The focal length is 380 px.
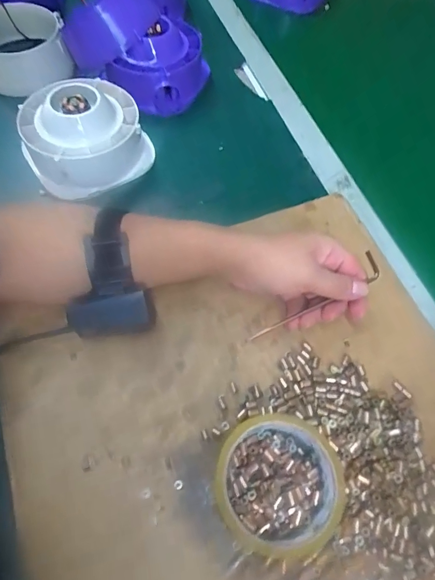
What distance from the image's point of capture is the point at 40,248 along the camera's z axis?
0.329 metres

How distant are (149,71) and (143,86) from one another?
0.75 inches

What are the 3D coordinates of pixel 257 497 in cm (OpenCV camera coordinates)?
(3.1, 15.8, 29.0)

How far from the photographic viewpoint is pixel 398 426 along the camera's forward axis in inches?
12.71

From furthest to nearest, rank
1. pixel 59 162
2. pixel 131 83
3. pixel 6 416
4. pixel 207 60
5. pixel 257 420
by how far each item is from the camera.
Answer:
pixel 207 60 > pixel 131 83 > pixel 59 162 > pixel 6 416 > pixel 257 420

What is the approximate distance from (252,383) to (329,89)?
32.39 inches

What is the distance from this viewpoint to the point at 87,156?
400 millimetres

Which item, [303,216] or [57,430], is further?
[303,216]

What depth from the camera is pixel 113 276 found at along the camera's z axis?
0.329 meters

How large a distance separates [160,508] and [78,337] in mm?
156

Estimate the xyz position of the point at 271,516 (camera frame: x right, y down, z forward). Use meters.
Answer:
(0.040, 0.168, 0.283)

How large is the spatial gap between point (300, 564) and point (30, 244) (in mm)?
334

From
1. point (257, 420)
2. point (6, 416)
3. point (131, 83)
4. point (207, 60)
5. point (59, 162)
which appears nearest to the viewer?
point (257, 420)

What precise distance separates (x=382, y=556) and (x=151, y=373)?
8.88 inches

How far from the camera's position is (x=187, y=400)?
1.084 ft

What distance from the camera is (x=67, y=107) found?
0.406 meters

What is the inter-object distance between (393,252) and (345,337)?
0.435 feet

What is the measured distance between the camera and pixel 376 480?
0.302 metres

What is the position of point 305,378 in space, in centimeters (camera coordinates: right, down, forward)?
(7.9, 8.0, 34.1)

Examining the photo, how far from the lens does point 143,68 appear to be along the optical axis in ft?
1.585

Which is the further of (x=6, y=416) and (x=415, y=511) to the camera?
(x=6, y=416)

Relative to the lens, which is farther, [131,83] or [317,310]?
[131,83]

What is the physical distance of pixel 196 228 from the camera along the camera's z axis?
32.2 cm
